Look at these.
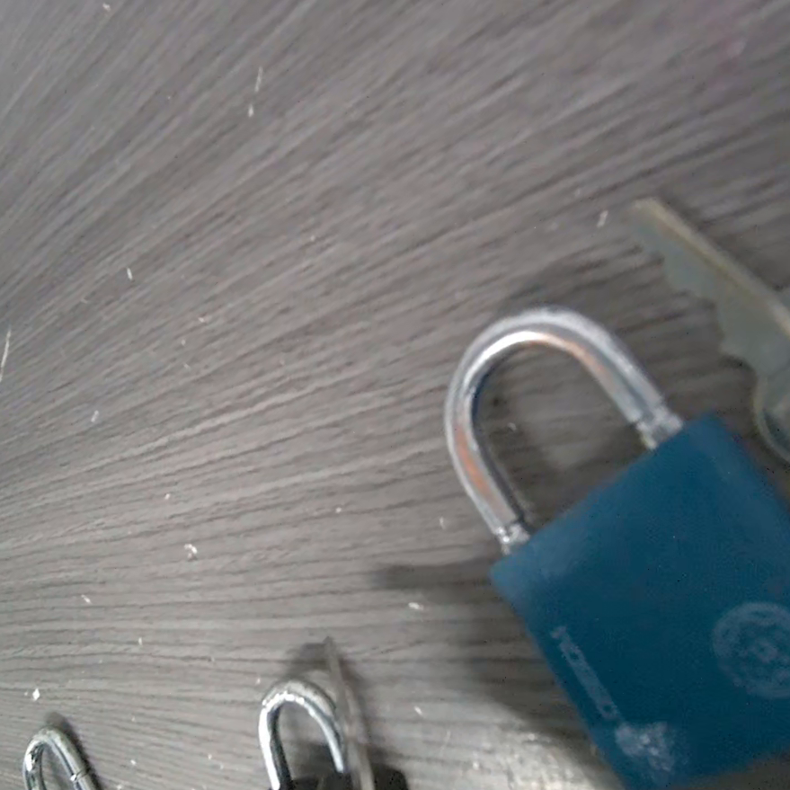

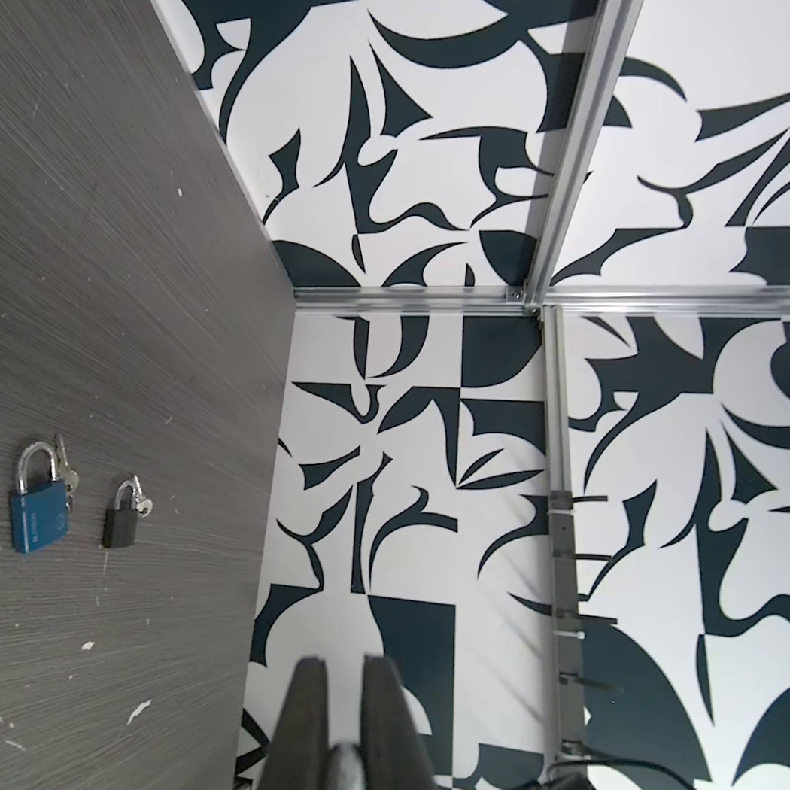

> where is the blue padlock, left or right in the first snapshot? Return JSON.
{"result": "right"}
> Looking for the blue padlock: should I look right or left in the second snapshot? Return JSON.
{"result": "left"}
